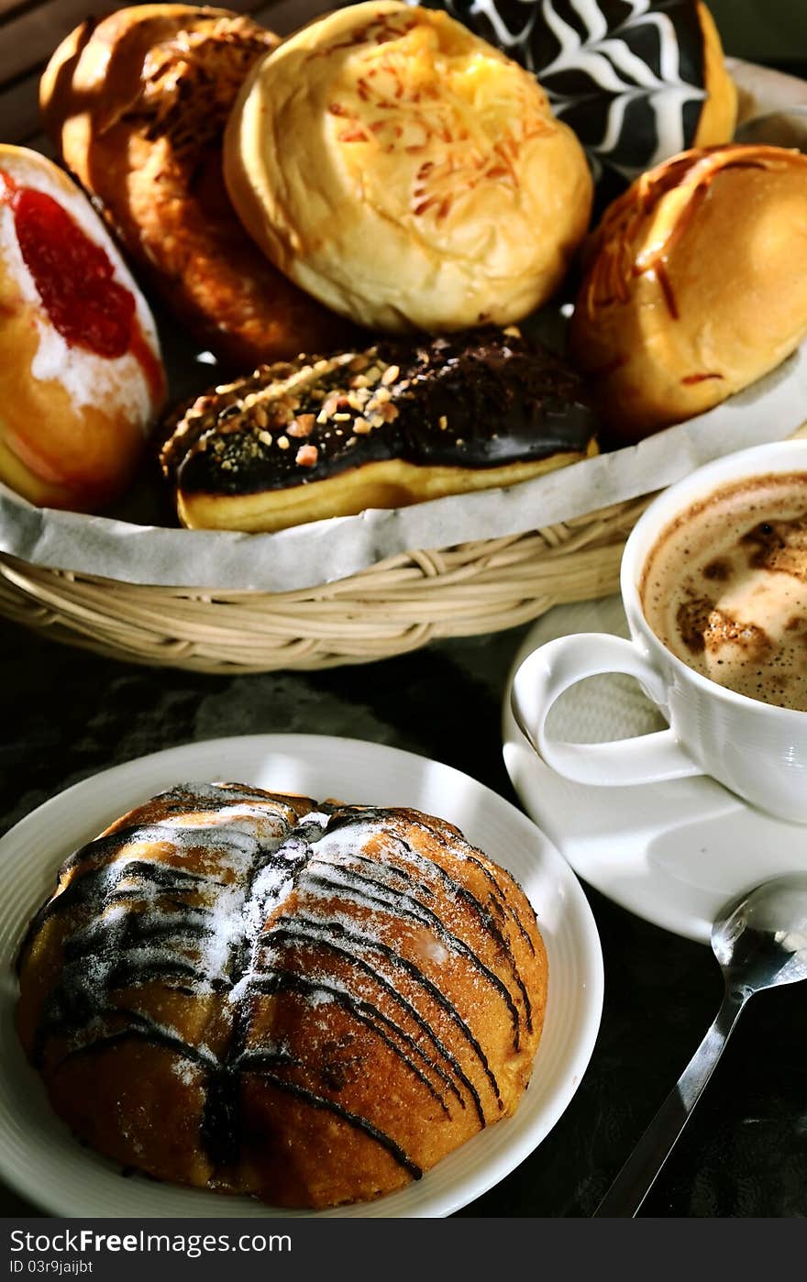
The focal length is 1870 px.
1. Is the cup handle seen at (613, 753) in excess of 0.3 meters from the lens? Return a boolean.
True
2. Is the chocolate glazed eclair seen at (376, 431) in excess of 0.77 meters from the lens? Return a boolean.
False
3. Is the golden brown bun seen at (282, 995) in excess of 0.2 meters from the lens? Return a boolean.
True
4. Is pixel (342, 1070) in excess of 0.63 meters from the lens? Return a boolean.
False
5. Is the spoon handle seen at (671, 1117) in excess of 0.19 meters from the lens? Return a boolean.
True
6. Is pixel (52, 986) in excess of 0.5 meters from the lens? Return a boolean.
False
